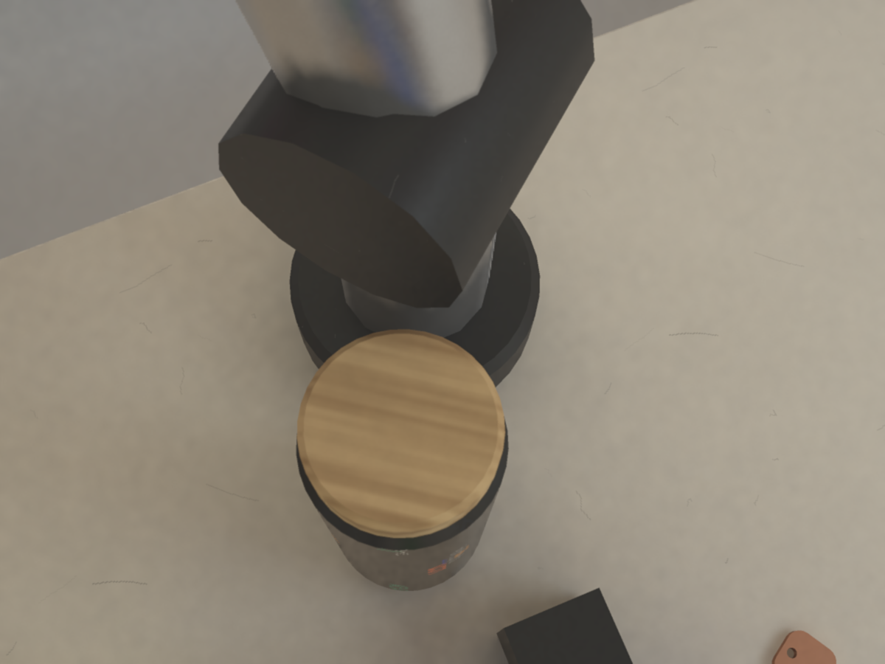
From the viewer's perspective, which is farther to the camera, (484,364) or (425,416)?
(484,364)

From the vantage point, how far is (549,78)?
270 mm

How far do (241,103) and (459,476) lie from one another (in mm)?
453

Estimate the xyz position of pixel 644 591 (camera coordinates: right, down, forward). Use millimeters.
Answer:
(81, 104, 394)

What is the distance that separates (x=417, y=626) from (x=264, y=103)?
0.22m

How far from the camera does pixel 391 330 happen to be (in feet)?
0.90

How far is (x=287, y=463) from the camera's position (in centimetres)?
40.9

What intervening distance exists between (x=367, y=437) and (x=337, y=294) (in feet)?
0.47

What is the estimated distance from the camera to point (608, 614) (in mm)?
354

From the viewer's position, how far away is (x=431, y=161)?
0.25 metres

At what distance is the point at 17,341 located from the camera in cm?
42.5

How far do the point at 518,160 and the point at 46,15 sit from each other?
1.149 ft

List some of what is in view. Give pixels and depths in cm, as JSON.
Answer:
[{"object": "jar", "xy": [403, 455], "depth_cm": 26.0}]

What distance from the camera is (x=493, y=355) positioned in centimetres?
38.9

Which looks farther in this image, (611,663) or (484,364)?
(484,364)

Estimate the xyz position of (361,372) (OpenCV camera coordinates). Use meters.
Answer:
(-0.022, 0.011, 0.267)

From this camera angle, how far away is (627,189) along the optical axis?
17.92 inches
